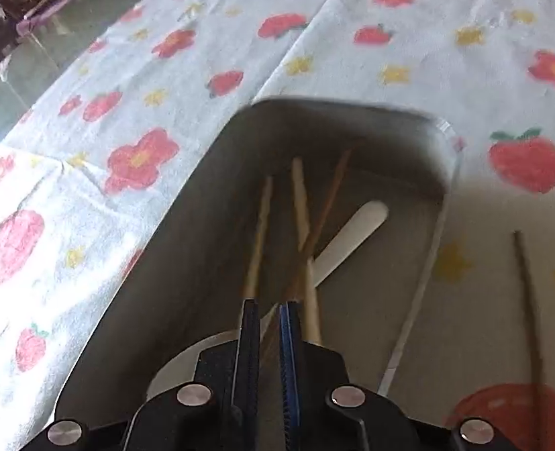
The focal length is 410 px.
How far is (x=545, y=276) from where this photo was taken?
17.5cm

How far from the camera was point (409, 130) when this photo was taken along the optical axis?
19.3 centimetres

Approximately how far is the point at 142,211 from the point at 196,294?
0.091 meters

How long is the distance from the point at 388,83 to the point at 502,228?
0.466ft

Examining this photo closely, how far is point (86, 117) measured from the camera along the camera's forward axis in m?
0.383

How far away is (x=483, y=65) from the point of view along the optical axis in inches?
10.63

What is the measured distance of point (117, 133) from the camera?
0.346 metres

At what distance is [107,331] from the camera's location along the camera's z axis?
0.168 metres

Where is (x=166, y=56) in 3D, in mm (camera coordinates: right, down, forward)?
(-118, -181, 406)

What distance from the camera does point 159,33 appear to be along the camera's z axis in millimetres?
449

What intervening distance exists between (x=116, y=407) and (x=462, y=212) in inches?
8.02

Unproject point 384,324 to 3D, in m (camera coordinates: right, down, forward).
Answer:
(0.051, 0.047, 0.188)

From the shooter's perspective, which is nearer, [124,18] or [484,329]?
[484,329]

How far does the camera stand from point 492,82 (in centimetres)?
25.7

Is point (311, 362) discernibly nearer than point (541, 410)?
Yes

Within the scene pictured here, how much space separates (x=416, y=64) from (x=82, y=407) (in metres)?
0.310

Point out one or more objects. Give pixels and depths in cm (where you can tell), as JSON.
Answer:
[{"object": "dark chopstick", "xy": [529, 298], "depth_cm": 17.2}, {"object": "metal tray", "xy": [431, 231]}, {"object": "white spoon", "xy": [354, 227], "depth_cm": 21.0}]

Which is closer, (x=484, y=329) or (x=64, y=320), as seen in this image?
(x=484, y=329)
